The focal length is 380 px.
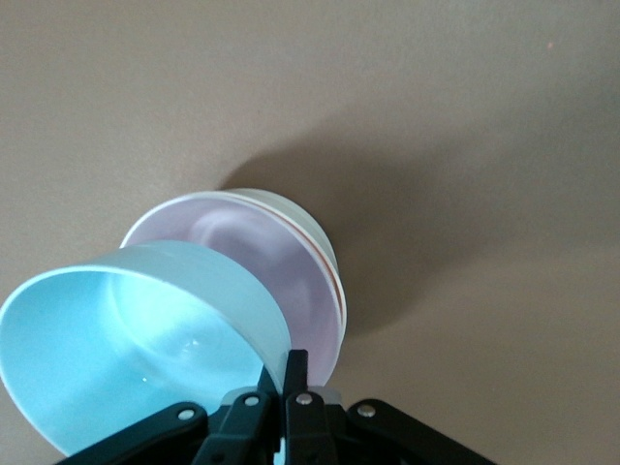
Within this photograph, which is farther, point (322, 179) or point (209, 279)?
point (322, 179)

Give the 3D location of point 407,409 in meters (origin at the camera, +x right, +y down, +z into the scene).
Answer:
(0.063, 0.116, 0.247)

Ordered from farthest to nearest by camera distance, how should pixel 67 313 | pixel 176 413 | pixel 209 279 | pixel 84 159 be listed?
pixel 84 159 > pixel 67 313 > pixel 209 279 > pixel 176 413

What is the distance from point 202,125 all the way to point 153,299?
0.099 meters

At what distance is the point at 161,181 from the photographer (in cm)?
22.5

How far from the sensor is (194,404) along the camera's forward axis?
115 mm

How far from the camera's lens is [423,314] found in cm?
22.5

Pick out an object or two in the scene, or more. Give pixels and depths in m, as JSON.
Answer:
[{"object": "blue bowl", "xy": [127, 339], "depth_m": 0.184}, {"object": "white bowl", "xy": [322, 245], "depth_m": 0.198}, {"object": "pink bowl", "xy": [263, 256], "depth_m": 0.214}]

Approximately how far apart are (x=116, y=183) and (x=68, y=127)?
4.3 cm

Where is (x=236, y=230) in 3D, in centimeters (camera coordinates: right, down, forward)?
(-4.3, -0.2, 21.2)

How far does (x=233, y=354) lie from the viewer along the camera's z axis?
184 millimetres

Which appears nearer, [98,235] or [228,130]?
[228,130]

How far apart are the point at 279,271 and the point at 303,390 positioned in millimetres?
99

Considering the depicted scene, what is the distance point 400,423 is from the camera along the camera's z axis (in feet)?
0.339

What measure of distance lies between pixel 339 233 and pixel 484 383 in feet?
0.433

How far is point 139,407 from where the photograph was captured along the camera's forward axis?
179 mm

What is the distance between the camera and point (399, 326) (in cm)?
23.1

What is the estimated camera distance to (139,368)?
186mm
